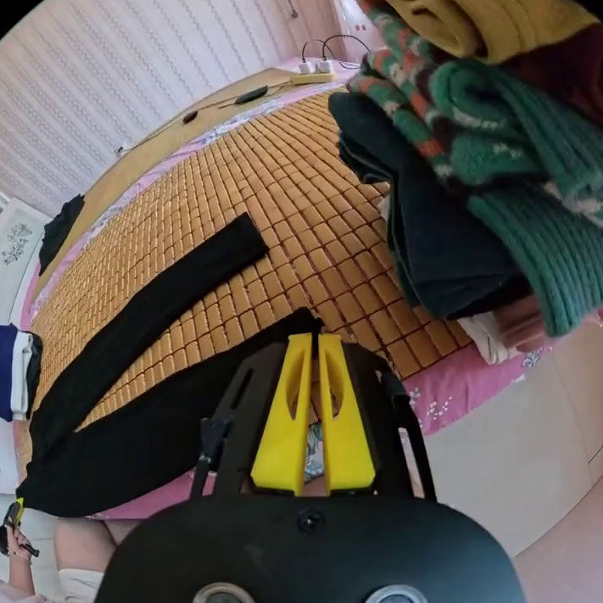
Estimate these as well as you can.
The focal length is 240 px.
Tell me the distance from the viewpoint to point [426, 270].
[A] 30 centimetres
[B] 66 centimetres
[C] 6 centimetres
[D] 14 centimetres

D

From where this photo was taken, how far away is point [436, 424]?
[A] 9 centimetres
[B] 14 centimetres
[C] 22 centimetres
[D] 34 centimetres

C

Compared with point [432, 280], is point [368, 290] farther from the camera?
[A] No
[B] Yes

B

